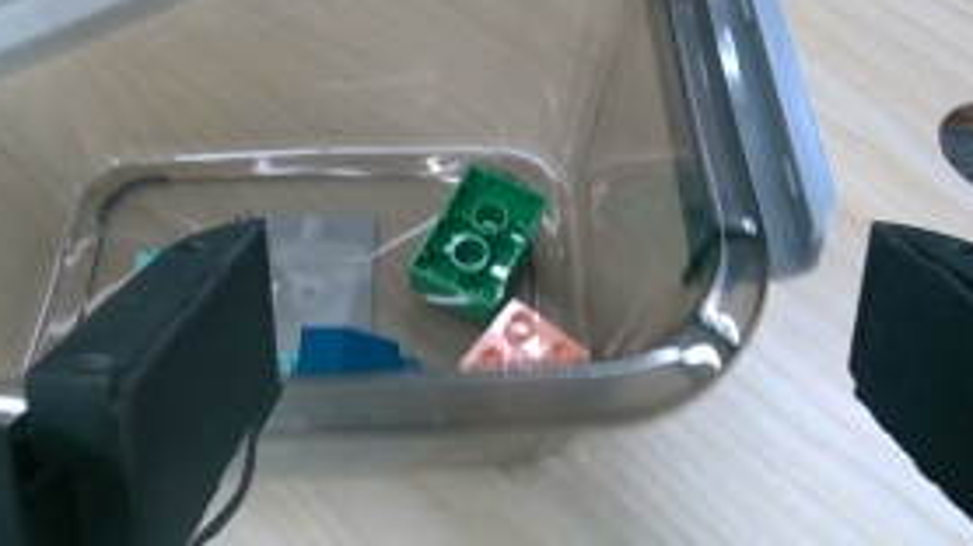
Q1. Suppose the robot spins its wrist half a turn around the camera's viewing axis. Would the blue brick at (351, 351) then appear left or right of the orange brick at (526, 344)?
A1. Right.

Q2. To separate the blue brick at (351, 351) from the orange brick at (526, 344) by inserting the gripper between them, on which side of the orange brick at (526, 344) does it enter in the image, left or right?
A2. Left.

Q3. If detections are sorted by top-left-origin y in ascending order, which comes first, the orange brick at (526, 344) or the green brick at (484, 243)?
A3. The green brick.

